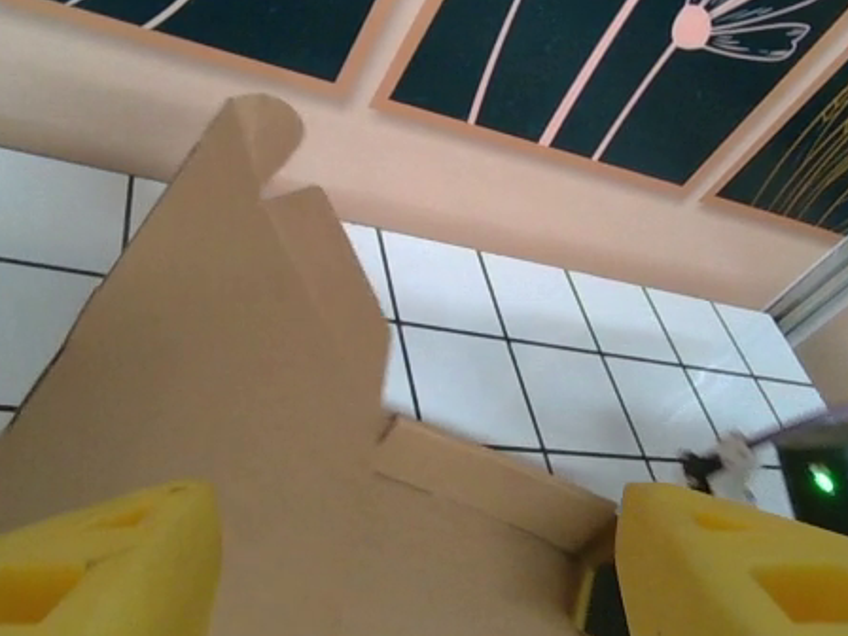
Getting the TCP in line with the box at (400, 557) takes 0.7 cm to the left and 27.3 cm down.
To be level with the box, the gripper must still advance 23.0 cm.
